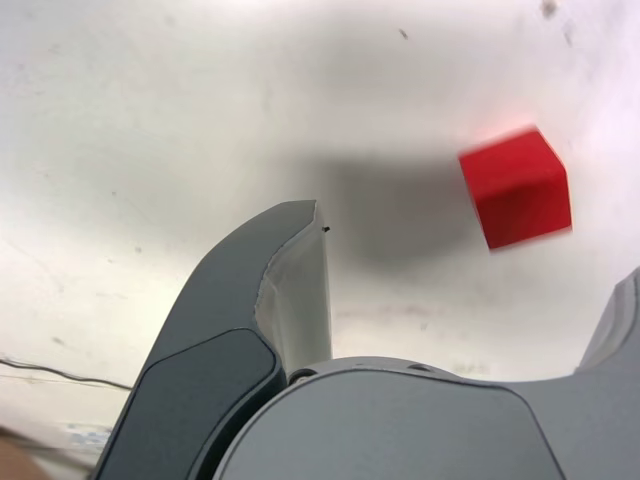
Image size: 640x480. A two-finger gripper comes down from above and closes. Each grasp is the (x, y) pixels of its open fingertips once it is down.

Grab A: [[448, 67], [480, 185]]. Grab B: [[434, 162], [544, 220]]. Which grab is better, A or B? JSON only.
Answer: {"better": "B", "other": "finger_hits_object"}

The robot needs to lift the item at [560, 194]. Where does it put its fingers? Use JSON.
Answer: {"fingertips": [[448, 200], [570, 159]]}

